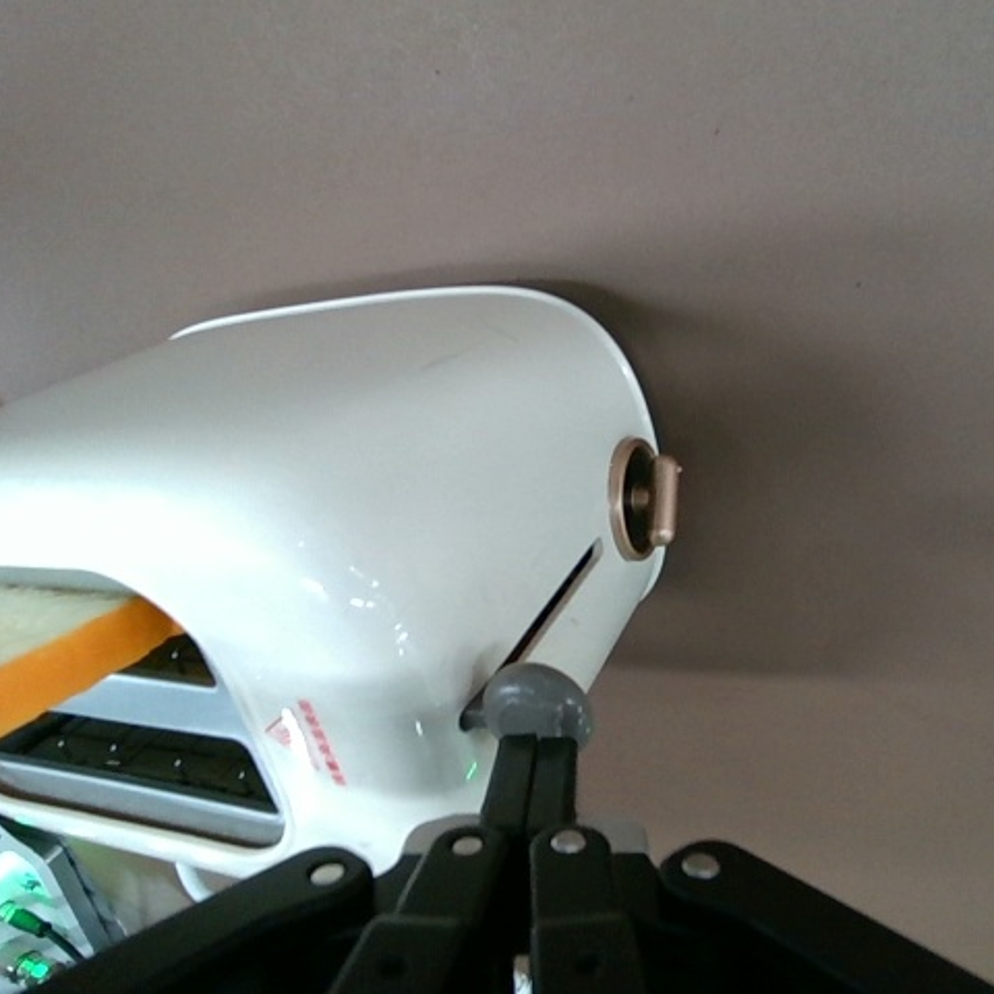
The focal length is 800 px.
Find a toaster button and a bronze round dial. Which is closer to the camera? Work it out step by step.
Toaster button: pixel (539, 707), depth ≈ 15.5 cm
Bronze round dial: pixel (642, 498), depth ≈ 25.1 cm
Comparison: 15.5 < 25.1
Answer: toaster button
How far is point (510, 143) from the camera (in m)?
0.261
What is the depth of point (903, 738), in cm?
31.3
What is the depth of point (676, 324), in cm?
26.9
